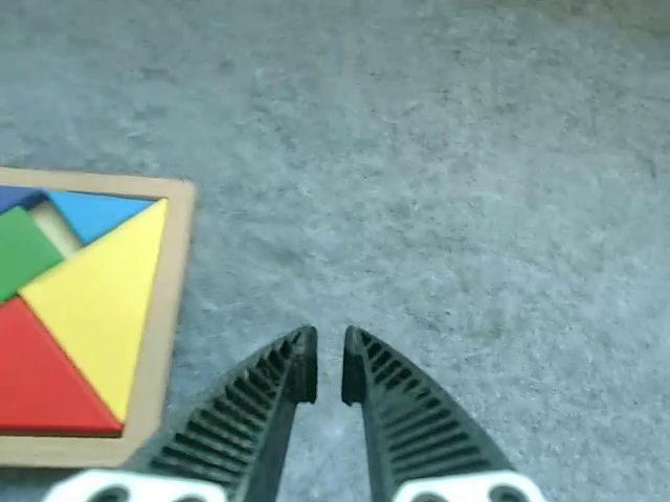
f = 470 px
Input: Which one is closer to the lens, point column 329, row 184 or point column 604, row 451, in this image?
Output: point column 604, row 451
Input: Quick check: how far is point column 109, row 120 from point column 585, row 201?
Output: 25.0 cm
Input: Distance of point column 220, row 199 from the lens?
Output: 22.5 cm
